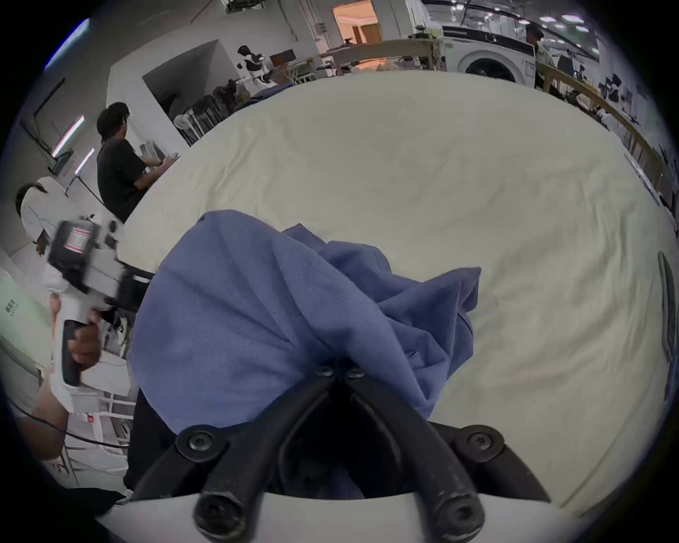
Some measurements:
Prompt: How far does the spot at <335, 173> lie from the point of view of this shot? [millimeters]
Response: 203

Prompt: How far does the spot at <198, 211> lie from the point of view of this shot? [millimeters]
Response: 263

Prompt: How far does the spot at <304, 147> lie from the point of view of this shot? [millimeters]
Response: 258

Prompt: How far does the spot at <493, 229> lie from the point of view of this shot? [millimeters]
Response: 123

Prompt: How far does the spot at <477, 395> lie from the point of view of this shot? [millimeters]
Response: 97

